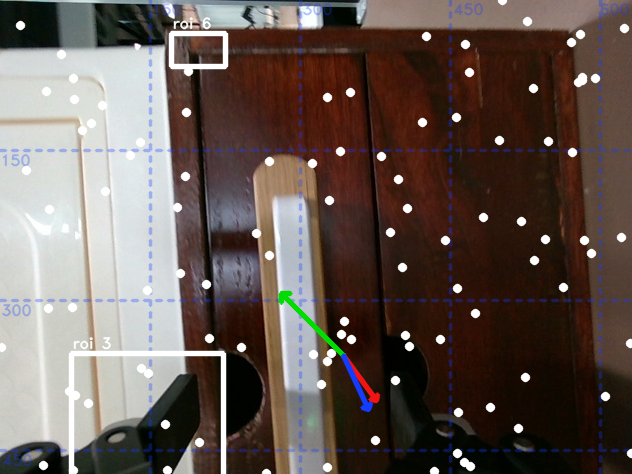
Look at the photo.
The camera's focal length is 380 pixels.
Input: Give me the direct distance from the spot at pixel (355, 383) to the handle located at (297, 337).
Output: 0.052 m.
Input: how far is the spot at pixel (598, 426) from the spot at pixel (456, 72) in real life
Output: 0.195 m.
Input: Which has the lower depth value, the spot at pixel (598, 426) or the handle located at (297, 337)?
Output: The handle located at (297, 337).
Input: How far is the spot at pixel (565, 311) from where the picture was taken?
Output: 0.195 m.
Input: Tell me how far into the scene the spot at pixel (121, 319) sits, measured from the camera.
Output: 0.177 m.
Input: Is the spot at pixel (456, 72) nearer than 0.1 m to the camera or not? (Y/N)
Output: N.
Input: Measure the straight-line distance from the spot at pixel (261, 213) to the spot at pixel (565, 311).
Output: 0.161 m.
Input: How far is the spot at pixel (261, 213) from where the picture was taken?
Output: 0.178 m.
